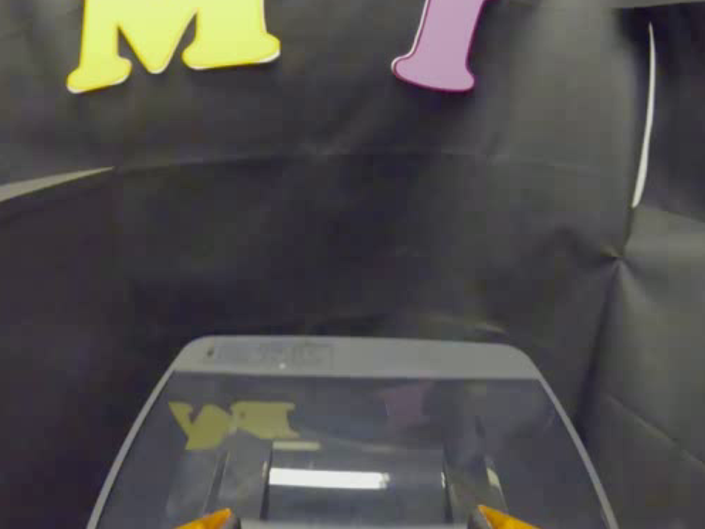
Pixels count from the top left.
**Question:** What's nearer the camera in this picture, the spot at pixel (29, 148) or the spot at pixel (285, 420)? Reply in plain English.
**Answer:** The closer one is the spot at pixel (285, 420).

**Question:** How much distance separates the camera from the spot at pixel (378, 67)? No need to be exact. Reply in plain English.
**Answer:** Estimated at 71 centimeters.

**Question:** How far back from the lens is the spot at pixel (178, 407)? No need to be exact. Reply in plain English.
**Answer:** Maybe 41 centimeters.

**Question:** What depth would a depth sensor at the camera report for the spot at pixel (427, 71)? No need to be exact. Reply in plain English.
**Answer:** Around 72 centimeters.

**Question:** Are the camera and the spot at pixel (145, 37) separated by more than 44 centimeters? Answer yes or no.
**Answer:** yes

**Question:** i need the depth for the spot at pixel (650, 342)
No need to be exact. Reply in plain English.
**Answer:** Around 64 centimeters.

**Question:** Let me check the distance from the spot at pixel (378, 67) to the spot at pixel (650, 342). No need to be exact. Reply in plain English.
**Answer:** I get 67 centimeters.

